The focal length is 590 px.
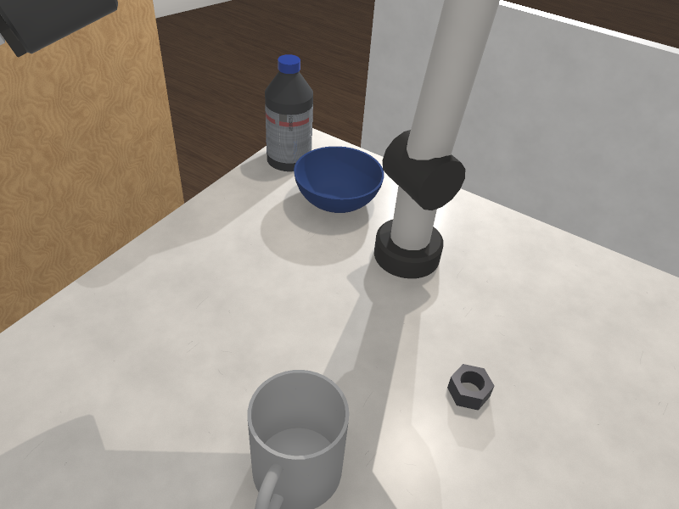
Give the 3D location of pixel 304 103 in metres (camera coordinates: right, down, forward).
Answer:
(-0.048, -0.207, 0.811)

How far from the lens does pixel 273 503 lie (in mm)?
494

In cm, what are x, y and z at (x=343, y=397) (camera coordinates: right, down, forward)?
(0.3, 11.9, 49.3)

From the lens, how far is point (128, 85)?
3.473 feet

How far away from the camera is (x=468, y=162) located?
1.131 m

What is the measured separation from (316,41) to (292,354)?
244.0 centimetres

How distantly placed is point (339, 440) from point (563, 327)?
348mm

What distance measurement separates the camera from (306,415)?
0.555 m

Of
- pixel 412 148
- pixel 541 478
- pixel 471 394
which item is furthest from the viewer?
pixel 412 148

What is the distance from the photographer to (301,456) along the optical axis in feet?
1.487

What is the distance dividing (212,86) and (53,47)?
1580 millimetres

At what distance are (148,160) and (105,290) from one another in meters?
0.554

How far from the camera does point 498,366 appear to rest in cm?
64.3

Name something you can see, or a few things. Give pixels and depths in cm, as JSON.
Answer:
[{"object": "nut", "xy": [468, 395], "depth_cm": 59.0}, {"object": "bottle", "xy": [288, 115], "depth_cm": 81.5}, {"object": "bowl", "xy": [339, 178], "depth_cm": 85.9}]

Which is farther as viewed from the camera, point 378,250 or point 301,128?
point 301,128

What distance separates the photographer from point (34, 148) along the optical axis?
949 millimetres

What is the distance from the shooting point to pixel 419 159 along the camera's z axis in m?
0.633

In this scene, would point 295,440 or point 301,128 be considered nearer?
point 295,440
